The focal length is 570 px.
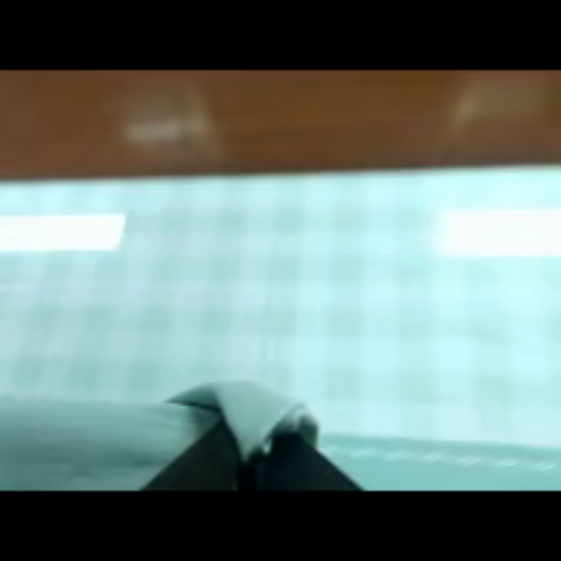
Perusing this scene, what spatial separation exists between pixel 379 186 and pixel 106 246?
1.211 feet

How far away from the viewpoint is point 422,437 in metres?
0.588

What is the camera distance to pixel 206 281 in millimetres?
719

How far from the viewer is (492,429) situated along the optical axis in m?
0.582

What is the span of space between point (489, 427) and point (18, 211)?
0.678m

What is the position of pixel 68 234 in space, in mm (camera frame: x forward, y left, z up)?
(796, 242, 108)

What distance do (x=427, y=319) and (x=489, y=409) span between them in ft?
0.386

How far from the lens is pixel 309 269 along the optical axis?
27.75 inches

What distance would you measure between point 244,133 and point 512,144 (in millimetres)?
343

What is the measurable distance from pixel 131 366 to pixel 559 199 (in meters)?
0.539

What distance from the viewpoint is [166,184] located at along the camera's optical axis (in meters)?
0.808

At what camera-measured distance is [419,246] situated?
691 mm

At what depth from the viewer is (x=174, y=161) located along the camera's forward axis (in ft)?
2.675

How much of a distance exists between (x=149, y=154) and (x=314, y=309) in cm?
34.5

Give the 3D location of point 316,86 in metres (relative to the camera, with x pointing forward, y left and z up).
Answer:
(0.740, -0.094, 0.291)

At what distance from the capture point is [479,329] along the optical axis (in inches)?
24.81

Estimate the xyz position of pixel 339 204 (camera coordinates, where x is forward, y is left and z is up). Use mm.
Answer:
(741, -124, 139)

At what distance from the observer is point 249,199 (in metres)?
0.771
